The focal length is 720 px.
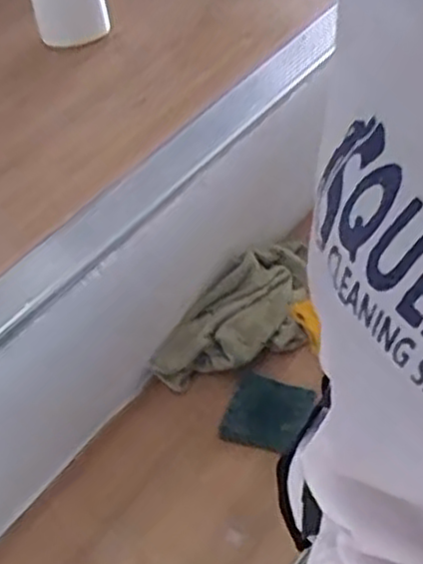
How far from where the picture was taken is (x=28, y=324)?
1.793 feet

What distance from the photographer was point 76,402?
64.6 centimetres

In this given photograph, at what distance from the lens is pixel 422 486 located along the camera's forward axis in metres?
0.237

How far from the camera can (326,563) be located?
339mm

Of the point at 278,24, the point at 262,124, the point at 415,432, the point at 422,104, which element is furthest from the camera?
the point at 278,24

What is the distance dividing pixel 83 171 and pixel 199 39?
8.38 inches

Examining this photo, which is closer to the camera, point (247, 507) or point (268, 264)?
point (247, 507)

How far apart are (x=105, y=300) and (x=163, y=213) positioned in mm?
88

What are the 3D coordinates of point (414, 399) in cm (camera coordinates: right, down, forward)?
(5.6, 3.2, 19.4)

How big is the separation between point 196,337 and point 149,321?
5.0cm

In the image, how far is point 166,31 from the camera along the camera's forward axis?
29.29 inches

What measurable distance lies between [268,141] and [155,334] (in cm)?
21.7

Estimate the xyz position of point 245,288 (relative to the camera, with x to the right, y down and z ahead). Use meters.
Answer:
(0.035, 0.007, 0.734)

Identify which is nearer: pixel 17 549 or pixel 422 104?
pixel 422 104

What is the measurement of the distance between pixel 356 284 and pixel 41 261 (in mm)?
425

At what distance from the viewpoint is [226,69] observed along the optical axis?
697 millimetres

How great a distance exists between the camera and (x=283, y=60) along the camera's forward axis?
0.701 m

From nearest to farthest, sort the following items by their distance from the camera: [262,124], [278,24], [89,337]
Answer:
[89,337] → [262,124] → [278,24]

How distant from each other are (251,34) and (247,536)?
0.481 metres

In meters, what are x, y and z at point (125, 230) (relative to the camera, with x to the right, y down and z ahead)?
(-0.069, -0.042, 0.586)

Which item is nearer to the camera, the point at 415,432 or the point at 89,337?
the point at 415,432

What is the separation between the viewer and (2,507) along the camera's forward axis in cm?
63.5

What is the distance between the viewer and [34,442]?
624mm
